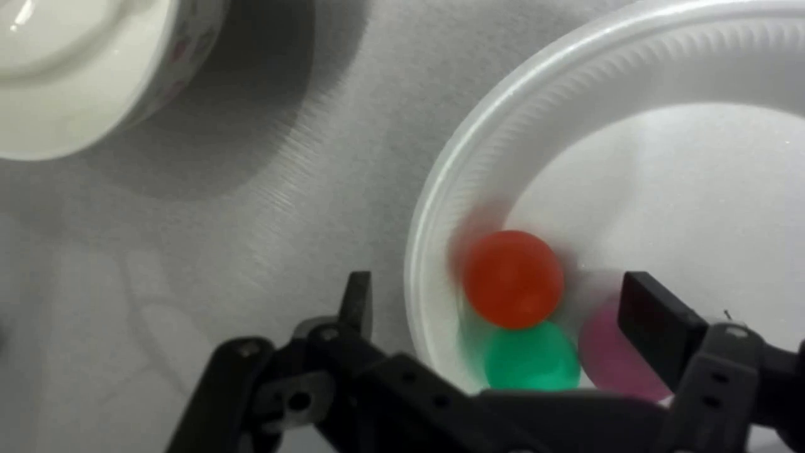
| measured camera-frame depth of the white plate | 17.9 cm |
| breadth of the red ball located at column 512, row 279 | 3.9 cm |
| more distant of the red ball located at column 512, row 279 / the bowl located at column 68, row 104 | The bowl |
